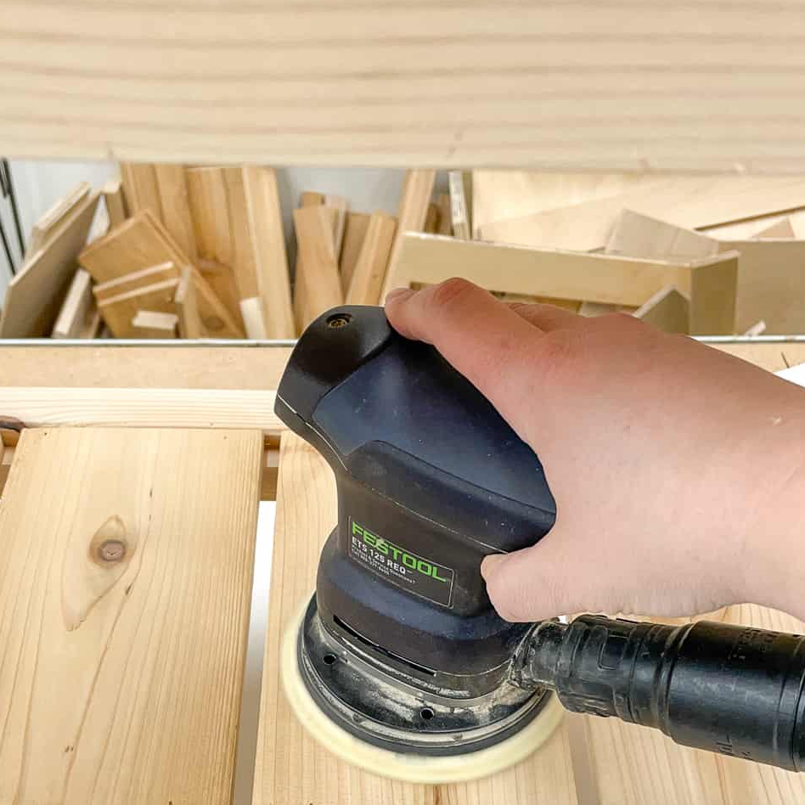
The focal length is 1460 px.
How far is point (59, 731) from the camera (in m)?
0.655
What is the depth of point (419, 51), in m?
0.375
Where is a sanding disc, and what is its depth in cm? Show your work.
Pixel: (405, 761)
Edges: (289, 701), (520, 761)
Apparent span = sqrt((520 - 289)**2 + (761 - 701)**2) = 239 px
True span ~ 10.6 cm
Depth = focal length * true span / apparent span = 1460 * 10.6 / 239 = 64.8 cm
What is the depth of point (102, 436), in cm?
78.5
